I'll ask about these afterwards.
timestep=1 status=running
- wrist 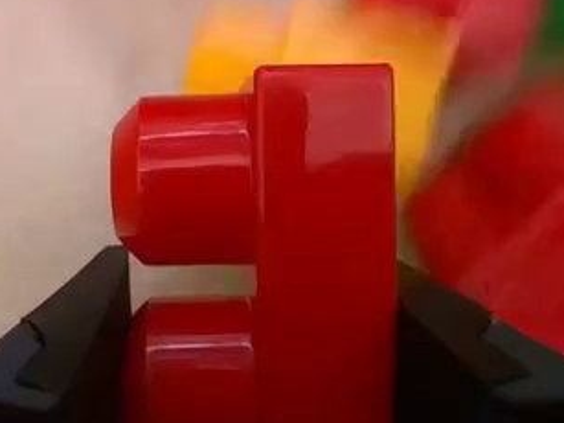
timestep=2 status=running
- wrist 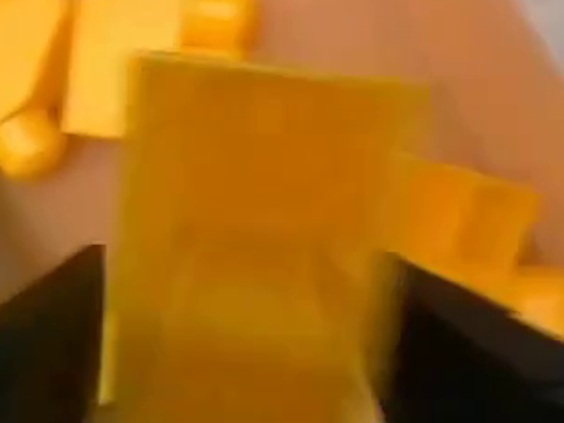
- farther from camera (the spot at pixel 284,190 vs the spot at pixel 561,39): The spot at pixel 561,39.
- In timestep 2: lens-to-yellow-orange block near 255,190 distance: 0.080 metres.
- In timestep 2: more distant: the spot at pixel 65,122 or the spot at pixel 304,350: The spot at pixel 65,122.
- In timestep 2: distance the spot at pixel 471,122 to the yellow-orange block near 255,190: 0.158 metres.
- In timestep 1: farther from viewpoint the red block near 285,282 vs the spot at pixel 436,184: The spot at pixel 436,184.
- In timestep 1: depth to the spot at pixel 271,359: 0.081 metres.
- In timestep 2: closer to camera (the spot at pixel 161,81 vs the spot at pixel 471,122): The spot at pixel 161,81.
